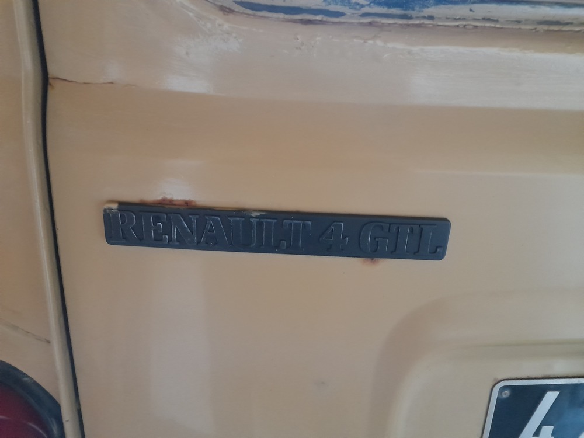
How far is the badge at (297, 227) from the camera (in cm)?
26.1
